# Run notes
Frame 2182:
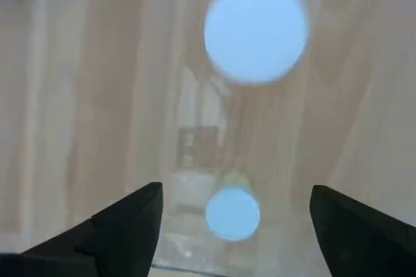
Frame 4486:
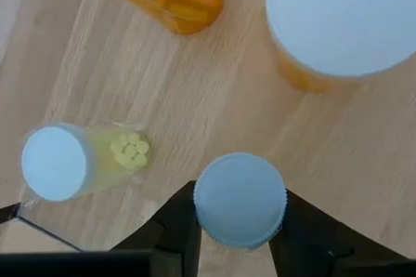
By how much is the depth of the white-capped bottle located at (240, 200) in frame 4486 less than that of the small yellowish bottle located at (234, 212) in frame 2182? 6 centimeters
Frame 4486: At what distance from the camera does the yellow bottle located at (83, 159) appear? 10 centimeters
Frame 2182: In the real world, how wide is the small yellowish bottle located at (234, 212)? 3 centimeters
